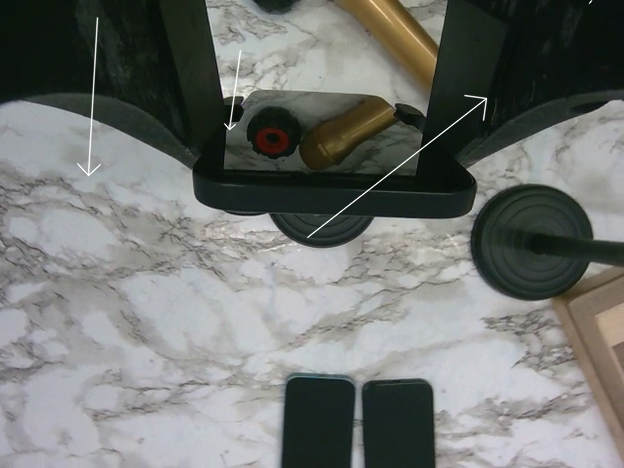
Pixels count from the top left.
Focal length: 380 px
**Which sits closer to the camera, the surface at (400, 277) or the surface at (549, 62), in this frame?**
the surface at (549, 62)

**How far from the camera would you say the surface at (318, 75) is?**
around 369 mm

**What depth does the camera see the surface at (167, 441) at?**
around 388 mm

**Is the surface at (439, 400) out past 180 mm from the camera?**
yes

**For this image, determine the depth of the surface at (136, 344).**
around 384 mm

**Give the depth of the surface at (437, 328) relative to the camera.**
around 378 mm

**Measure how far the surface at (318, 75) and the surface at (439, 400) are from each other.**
around 342 mm

